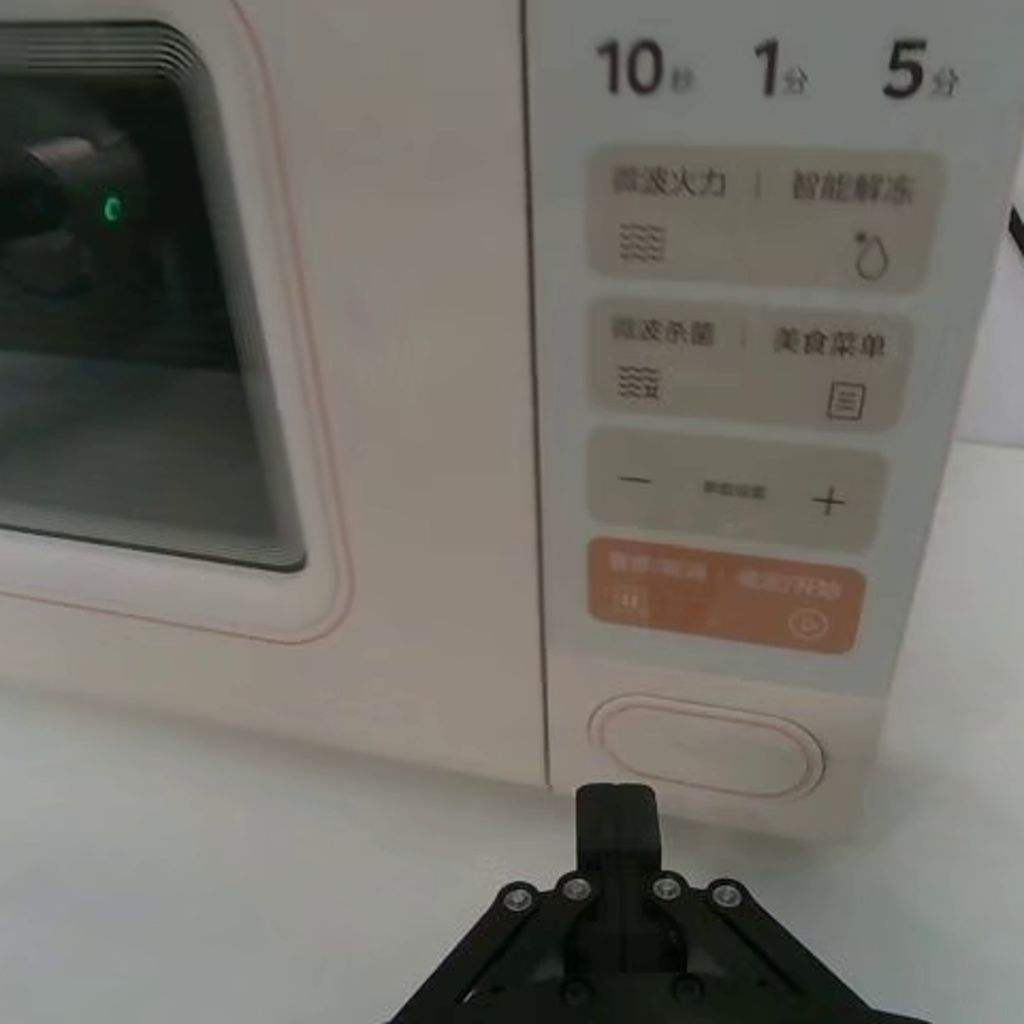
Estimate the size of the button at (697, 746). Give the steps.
Real size ≈ 5.7 cm
Opposite edges: (592, 729), (821, 767)
Apparent size = √((821 - 592)² + (767 - 729)²) = 232 px
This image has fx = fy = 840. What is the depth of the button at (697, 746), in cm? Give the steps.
Depth = focal length · real size / apparent size = 840 · 5.7 / 232 = 20.6 cm
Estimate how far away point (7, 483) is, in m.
0.234
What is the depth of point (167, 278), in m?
0.185
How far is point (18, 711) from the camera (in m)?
0.281
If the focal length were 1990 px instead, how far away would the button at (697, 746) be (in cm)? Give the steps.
Depth = focal length · real size / apparent size = 1990 · 5.7 / 232 = 48.9 cm
